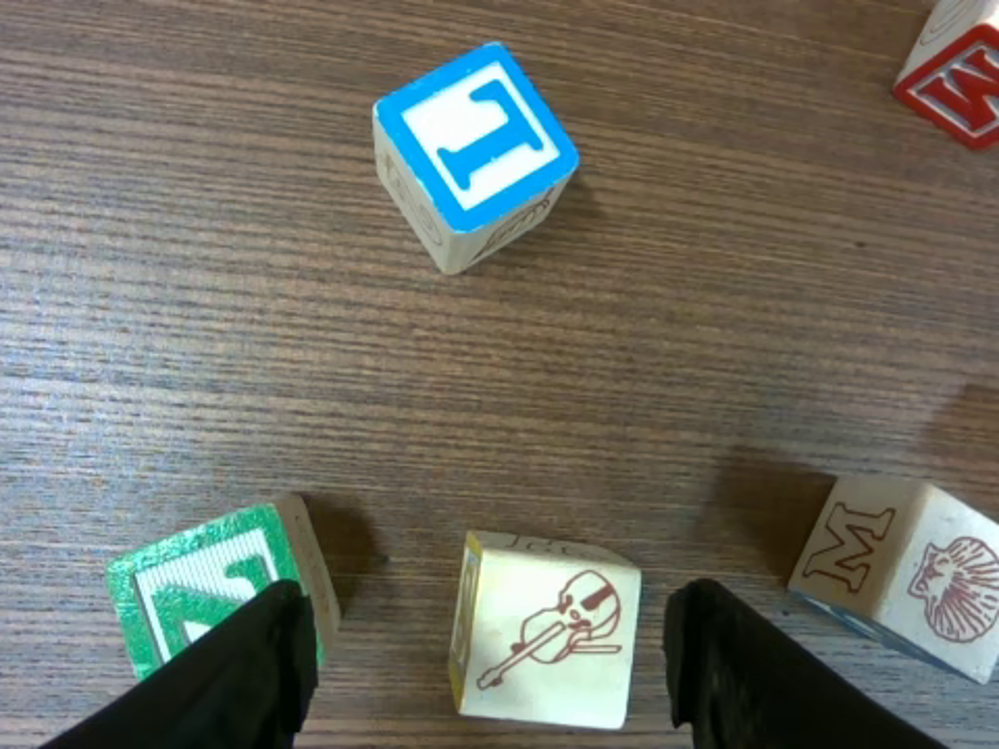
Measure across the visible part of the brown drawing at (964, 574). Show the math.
True span: about 2.1 cm
Endpoints: (939, 634), (980, 539)
Span in the image = sqrt((980 - 939)^2 + (634 - 539)^2) = 103 px
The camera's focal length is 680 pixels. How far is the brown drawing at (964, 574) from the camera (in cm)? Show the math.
Distance from the camera = focal length * true span / span in the image = 680 * 2.1 / 103 = 13.9 cm
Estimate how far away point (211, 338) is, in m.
0.15
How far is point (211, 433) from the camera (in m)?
0.15
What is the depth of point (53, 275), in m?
0.15
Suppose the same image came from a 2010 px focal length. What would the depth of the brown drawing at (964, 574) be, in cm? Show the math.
Distance from the camera = focal length * true span / span in the image = 2010 * 2.1 / 103 = 41.0 cm
